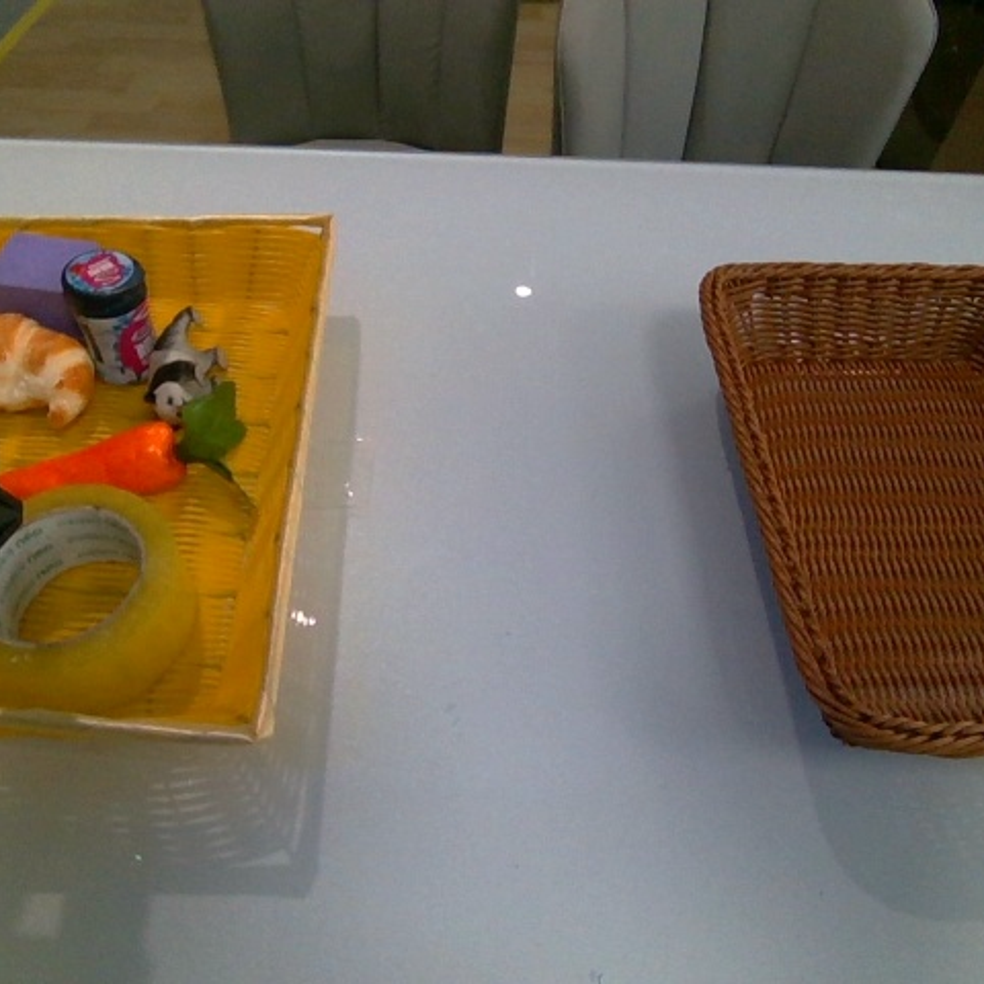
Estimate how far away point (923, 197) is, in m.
0.748
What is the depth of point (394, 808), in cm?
40.5
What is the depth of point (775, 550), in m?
0.406
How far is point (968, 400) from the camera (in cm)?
55.6
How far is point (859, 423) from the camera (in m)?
0.538
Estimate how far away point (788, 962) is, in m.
0.363
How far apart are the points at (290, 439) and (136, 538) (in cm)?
9.9
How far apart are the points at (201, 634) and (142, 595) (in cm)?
5.3
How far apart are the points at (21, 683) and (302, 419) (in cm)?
19.6
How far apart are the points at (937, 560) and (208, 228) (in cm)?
53.8
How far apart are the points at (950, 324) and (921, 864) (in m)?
0.387
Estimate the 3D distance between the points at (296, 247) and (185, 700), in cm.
35.0
